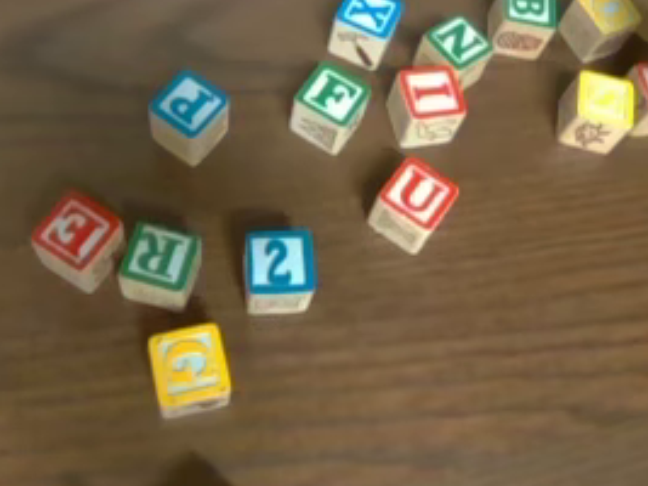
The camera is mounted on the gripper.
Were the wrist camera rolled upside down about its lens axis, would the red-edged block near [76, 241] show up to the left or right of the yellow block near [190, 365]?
right
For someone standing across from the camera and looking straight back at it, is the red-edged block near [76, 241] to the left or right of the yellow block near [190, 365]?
right
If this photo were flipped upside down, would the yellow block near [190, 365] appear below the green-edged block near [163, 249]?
no
